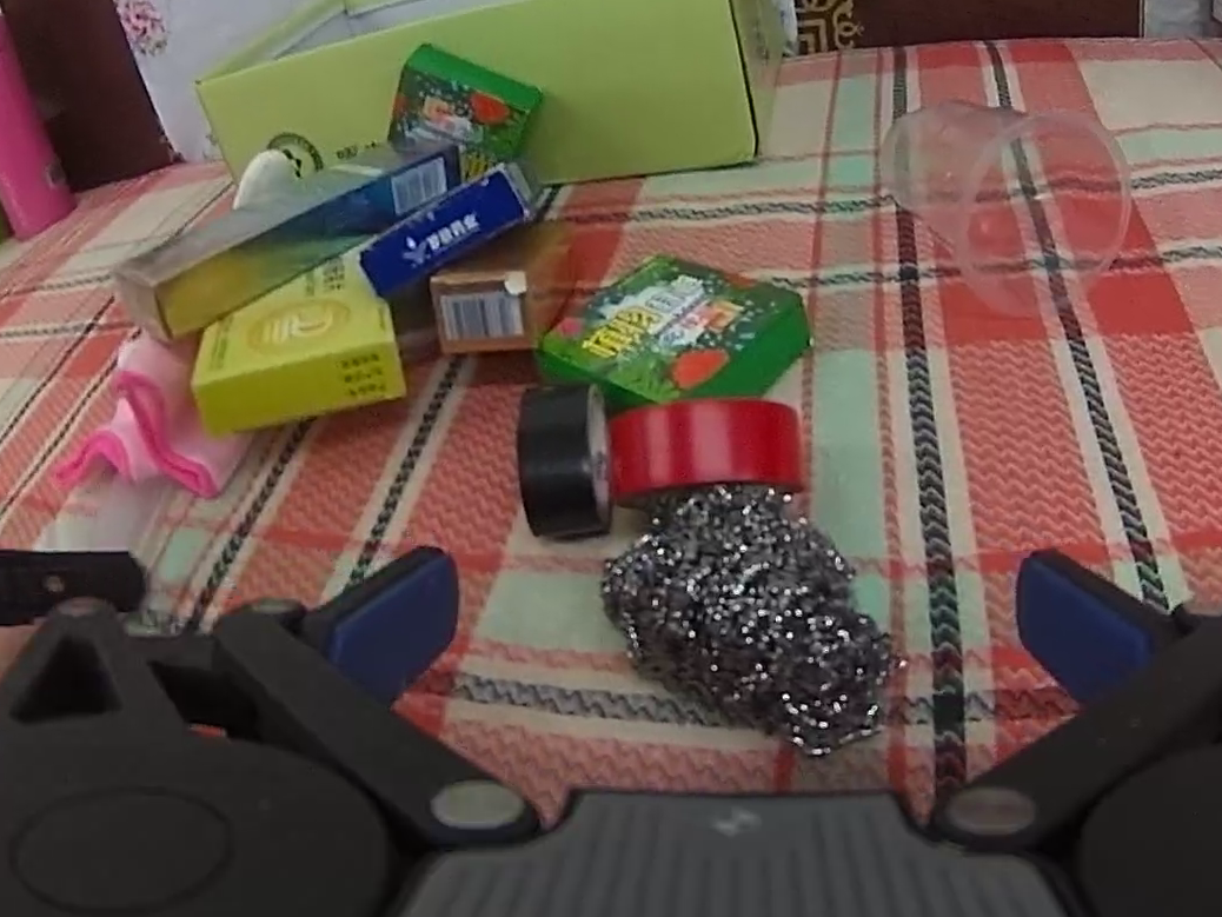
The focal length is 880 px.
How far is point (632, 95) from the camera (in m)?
0.351
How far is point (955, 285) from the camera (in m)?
0.288
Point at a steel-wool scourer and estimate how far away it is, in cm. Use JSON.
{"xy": [750, 625], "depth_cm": 15.6}
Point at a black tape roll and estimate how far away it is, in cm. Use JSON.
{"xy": [562, 463], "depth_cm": 21.3}
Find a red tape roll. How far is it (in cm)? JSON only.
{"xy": [709, 444], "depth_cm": 19.6}
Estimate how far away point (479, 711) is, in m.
0.182
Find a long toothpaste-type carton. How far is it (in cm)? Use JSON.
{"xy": [284, 261], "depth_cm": 27.5}
